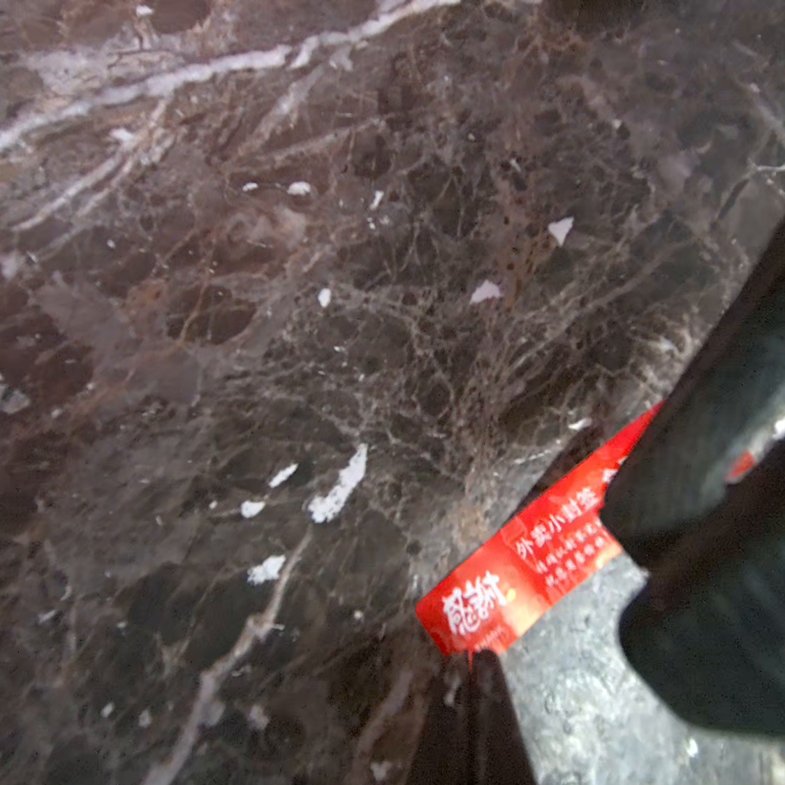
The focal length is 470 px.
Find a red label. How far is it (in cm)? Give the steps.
Location: (522, 566)
Endpoints: (530, 503), (591, 575)
Size in pixels = √((591 - 530)² + (575 - 503)²) = 94 px
Actual size ≈ 2.1 cm
Distance from the camera = focal length × actual size / size in pixels = 470 × 2.1 / 94 = 10.5 cm
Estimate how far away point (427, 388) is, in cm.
11.5
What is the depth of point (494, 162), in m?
0.130
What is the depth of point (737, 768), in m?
0.106
